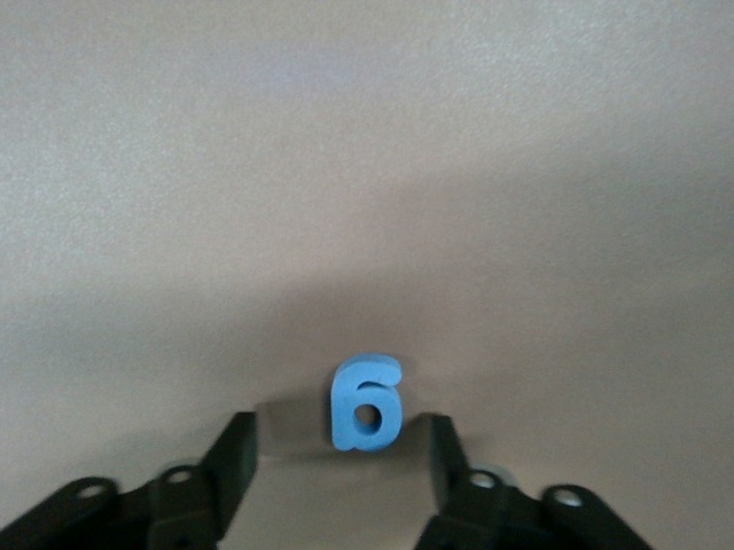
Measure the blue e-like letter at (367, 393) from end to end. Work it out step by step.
Actual size ≈ 3.3 cm
Edges: (367, 354), (367, 450)
Size in the image = 450 - 354 = 96 px
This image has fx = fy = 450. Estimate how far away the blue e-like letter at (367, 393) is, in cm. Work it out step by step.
Distance from the camera = focal length × actual size / size in the image = 450 × 3.3 / 96 = 15.5 cm
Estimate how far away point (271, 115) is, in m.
0.13
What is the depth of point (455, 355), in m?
0.15
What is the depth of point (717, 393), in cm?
14.9
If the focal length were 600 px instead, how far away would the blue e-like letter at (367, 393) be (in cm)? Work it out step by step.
Distance from the camera = focal length × actual size / size in the image = 600 × 3.3 / 96 = 20.6 cm
